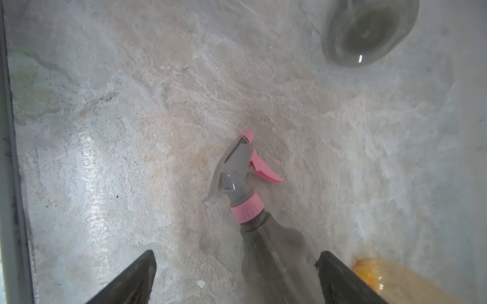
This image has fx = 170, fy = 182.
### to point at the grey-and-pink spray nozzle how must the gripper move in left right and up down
Left 0.5cm, up 0.1cm.

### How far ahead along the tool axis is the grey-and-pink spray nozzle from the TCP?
Approximately 7.0cm.

